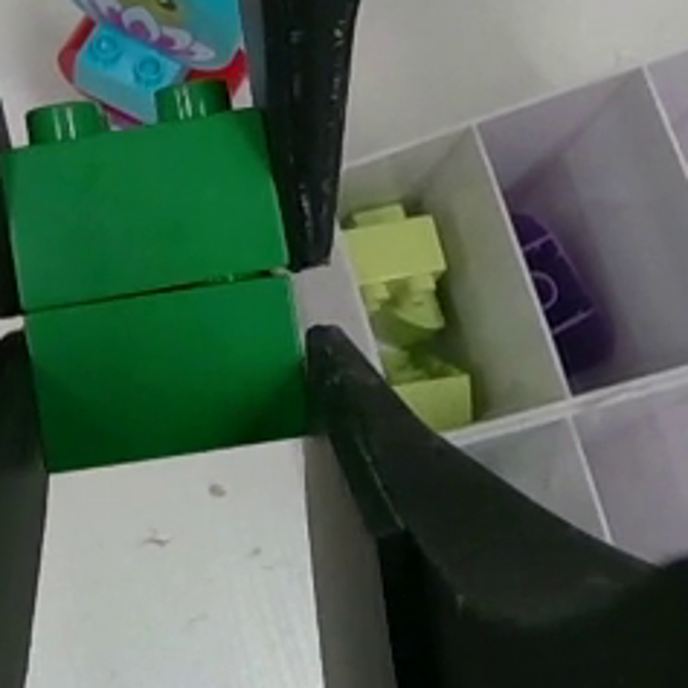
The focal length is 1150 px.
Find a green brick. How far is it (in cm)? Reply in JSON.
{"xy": [187, 373], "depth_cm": 13.6}
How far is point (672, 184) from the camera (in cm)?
35.1
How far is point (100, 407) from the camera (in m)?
0.14
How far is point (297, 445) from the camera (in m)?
0.41
